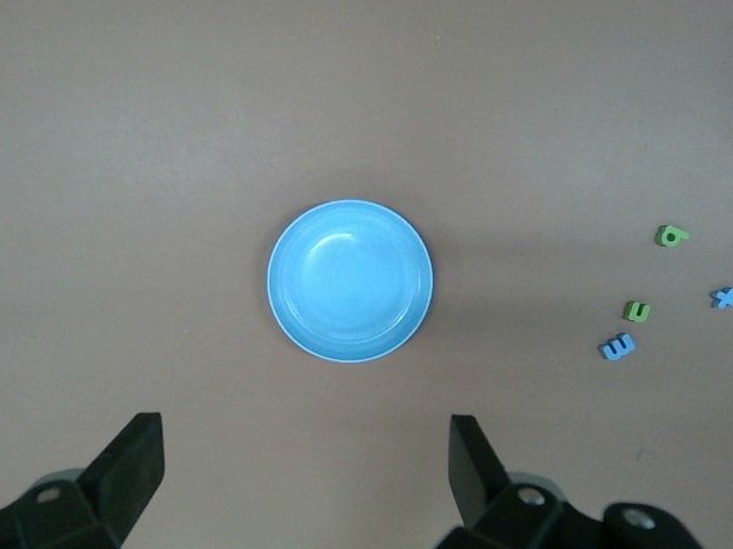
Operator: The blue plate at 352,279 closer than 7 inches to the fingertips?
Robot: no
